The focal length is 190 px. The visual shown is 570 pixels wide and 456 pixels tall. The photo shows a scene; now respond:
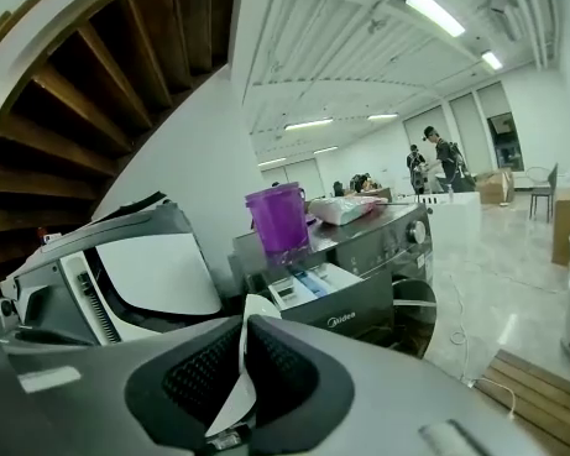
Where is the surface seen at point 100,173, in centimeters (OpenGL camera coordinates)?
(-147.2, 45.4, -103.8)

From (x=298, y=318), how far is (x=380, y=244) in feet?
1.037

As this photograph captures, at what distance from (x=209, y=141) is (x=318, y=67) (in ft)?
6.625

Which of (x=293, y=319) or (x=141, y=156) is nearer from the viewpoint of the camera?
(x=293, y=319)

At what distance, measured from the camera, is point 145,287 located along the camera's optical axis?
1.292 ft

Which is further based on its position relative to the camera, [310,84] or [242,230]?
[310,84]

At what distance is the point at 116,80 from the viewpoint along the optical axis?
0.629 metres

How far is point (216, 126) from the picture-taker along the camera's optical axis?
1620 mm

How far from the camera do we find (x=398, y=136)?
174.15 inches

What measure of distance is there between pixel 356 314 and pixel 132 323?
52.4cm

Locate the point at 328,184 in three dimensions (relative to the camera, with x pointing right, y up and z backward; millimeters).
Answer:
(1223, 1200, -5192)

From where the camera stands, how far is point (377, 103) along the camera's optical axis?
12.682ft

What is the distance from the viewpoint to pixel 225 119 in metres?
1.653

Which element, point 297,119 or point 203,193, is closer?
point 203,193

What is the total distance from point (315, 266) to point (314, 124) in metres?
4.238

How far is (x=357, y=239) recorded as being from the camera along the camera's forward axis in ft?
1.452

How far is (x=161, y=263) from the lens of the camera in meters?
0.432

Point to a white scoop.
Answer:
(239, 399)
